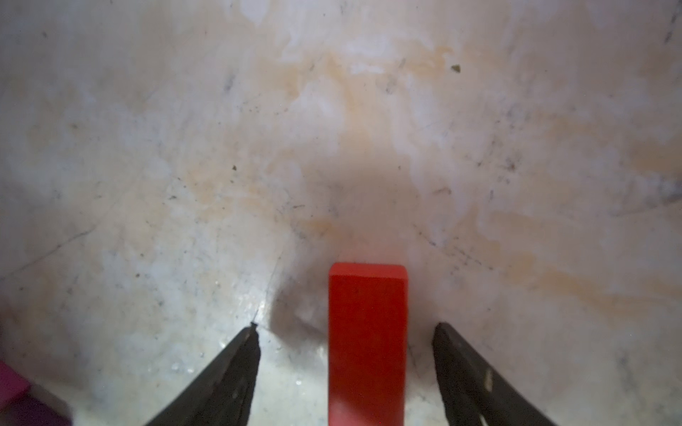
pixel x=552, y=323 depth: 9.4 cm
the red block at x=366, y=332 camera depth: 8.9 cm
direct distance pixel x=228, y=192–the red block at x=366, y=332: 8.0 cm
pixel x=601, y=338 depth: 9.3 cm
